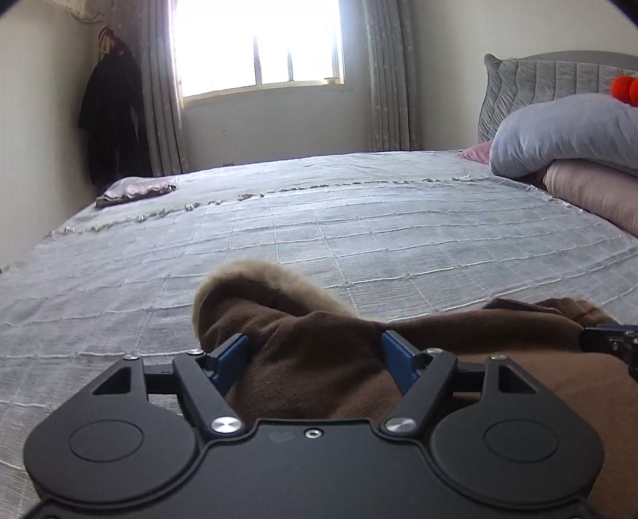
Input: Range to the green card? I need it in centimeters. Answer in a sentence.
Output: There isn't a green card in this view.
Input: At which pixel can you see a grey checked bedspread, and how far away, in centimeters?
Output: (359, 239), 42 cm
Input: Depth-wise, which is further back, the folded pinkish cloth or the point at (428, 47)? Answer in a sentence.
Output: Between the folded pinkish cloth and the point at (428, 47), the object deeper in the scene is the point at (428, 47).
